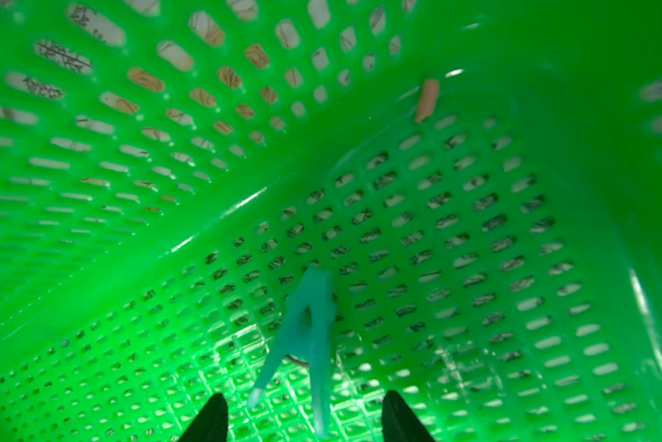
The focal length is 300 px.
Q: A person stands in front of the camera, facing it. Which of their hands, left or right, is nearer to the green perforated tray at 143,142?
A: Right
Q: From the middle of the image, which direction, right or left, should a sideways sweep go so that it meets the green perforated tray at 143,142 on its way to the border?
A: Left
